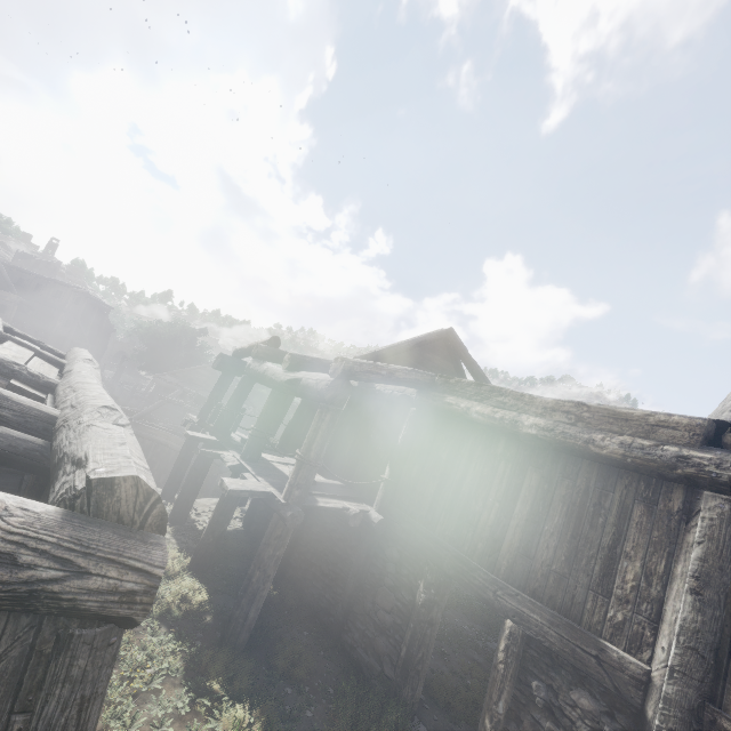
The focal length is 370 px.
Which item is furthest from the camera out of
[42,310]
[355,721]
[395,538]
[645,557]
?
[42,310]

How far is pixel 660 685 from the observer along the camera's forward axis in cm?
378

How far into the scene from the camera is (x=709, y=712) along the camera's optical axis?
351 cm

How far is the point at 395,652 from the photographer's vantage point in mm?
6113

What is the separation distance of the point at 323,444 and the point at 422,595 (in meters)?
2.98

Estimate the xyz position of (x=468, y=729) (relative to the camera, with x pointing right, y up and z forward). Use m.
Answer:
(1.70, -5.98, 6.01)

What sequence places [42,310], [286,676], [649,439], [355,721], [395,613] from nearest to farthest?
[649,439] < [355,721] < [286,676] < [395,613] < [42,310]

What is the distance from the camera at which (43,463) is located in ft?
9.89

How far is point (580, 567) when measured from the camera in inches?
188

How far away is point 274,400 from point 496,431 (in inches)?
186

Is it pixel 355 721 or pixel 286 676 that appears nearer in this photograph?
pixel 355 721

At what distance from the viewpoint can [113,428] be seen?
2.67 meters

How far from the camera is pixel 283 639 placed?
6379 millimetres

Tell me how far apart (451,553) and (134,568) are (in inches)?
212

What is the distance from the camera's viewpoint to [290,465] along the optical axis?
9133 mm

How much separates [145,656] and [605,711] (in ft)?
19.6

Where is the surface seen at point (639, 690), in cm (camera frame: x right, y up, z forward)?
(292, -347, 391)

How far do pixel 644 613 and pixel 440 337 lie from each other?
11136 mm

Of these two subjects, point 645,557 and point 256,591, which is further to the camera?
point 256,591

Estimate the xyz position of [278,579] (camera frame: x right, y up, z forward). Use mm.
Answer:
(-2051, -5026, 8578)

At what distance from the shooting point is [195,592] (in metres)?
6.93

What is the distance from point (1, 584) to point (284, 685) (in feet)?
18.8

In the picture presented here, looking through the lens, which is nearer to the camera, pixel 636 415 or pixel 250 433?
pixel 636 415
